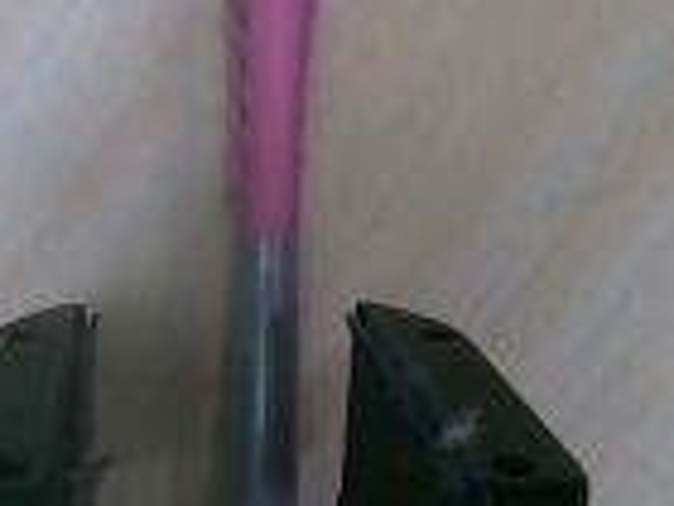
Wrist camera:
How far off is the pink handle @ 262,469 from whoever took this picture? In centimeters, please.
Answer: approximately 11.8 centimetres
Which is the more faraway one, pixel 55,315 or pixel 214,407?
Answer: pixel 214,407
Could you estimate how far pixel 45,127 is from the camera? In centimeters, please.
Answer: approximately 11.5 centimetres
